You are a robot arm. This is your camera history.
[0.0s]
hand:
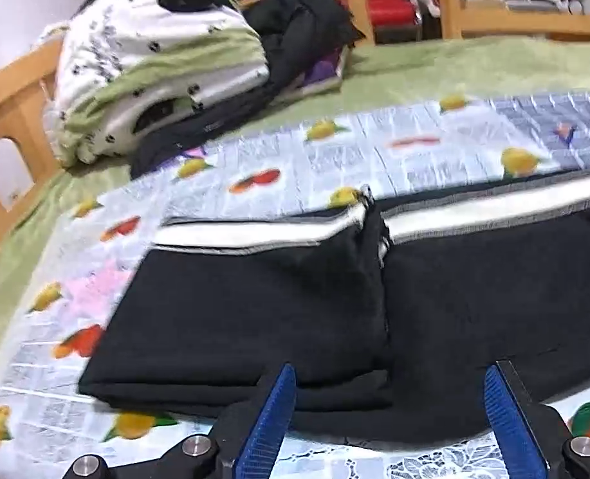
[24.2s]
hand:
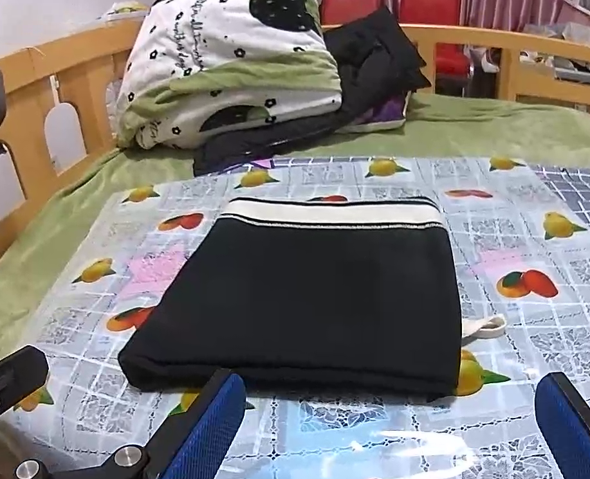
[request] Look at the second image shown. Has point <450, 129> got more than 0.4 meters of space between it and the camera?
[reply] Yep
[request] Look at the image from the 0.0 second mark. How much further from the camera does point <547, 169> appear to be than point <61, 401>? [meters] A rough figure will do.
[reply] 0.08 meters
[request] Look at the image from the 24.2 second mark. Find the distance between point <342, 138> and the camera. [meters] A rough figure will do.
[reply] 0.93 meters
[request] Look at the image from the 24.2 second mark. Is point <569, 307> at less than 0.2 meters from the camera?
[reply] Nope
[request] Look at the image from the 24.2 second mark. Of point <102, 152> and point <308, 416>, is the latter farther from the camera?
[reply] Nope
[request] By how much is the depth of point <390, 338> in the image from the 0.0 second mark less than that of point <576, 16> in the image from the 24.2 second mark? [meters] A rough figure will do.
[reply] 1.28 meters
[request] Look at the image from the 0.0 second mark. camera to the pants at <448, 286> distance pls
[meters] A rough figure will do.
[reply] 0.33 meters
